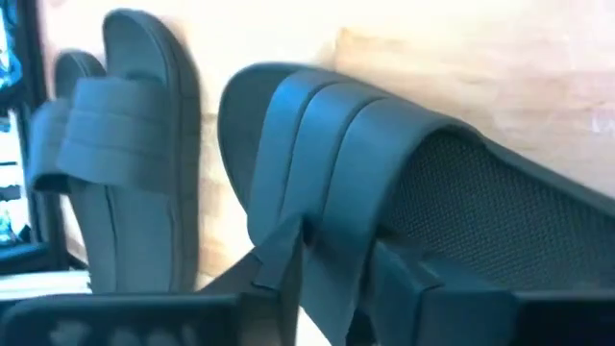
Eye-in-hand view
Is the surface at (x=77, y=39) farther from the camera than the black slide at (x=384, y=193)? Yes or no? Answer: yes
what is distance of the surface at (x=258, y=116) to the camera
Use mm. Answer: 153 mm or so.
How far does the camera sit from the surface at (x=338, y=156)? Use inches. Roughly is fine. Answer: Estimated at 4 in.
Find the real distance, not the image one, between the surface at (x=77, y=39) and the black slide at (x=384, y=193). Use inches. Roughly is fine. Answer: Approximately 16 in.
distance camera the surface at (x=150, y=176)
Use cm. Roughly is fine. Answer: I'd estimate 20 cm.
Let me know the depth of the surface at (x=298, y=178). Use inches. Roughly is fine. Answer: Approximately 4 in.
